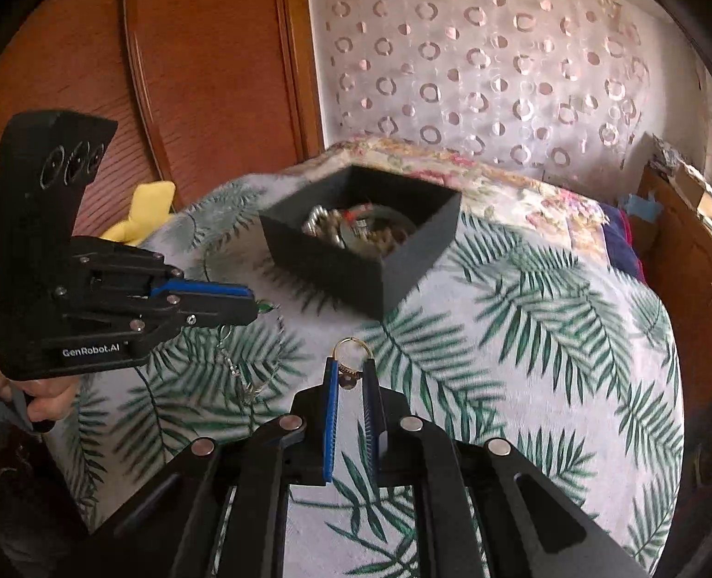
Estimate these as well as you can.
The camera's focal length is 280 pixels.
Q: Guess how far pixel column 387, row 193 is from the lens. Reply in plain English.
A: The distance between the lens and pixel column 387, row 193 is 10.7in.
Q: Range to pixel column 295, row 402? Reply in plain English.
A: Pixel column 295, row 402 is at a depth of 3.6in.
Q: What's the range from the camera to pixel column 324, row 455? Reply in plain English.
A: Seen from the camera, pixel column 324, row 455 lies at a depth of 2.7in.
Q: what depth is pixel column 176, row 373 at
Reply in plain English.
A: The range from the camera to pixel column 176, row 373 is 7.1in.
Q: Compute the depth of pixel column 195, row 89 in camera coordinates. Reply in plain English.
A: The camera's distance to pixel column 195, row 89 comes out to 26.5in.
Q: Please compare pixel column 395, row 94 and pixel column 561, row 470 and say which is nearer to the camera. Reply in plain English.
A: Measured from the camera, the closer of pixel column 395, row 94 and pixel column 561, row 470 is pixel column 561, row 470.
